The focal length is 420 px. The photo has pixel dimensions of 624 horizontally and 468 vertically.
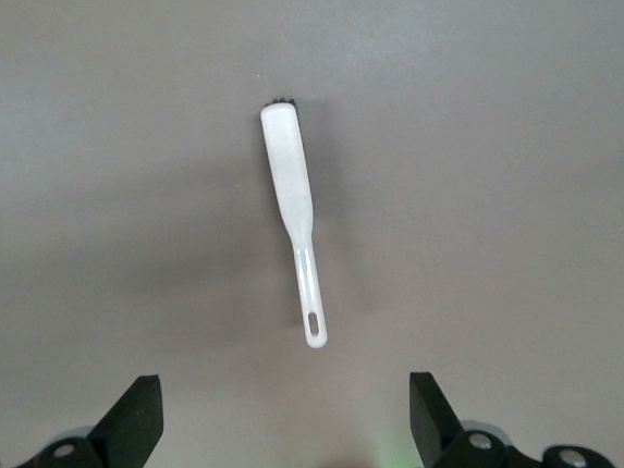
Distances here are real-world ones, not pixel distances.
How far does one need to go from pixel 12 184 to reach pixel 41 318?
0.187 meters

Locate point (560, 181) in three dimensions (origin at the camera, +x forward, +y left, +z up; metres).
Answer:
(0.520, -0.310, 0.066)

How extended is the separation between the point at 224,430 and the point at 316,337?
0.794ft

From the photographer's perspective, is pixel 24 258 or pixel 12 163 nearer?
pixel 12 163

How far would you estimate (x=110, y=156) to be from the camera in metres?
0.510

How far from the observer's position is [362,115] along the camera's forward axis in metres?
0.496

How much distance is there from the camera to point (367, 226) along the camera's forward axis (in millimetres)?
541

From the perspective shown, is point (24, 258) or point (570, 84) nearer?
point (570, 84)

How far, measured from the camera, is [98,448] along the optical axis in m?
0.116

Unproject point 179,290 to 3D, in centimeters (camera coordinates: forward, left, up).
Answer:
(56.7, 17.8, -7.5)

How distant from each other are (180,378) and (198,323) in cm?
9.5

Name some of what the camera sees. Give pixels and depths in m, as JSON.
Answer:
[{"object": "brush", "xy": [290, 182], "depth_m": 0.481}]

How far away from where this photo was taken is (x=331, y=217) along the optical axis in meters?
0.537

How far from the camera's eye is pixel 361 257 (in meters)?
0.553

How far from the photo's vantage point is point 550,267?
55.7 centimetres

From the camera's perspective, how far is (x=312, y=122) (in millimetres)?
499

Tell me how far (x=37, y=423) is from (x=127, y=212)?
0.374 m

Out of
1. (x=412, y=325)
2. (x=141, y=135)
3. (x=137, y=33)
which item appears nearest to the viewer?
(x=137, y=33)
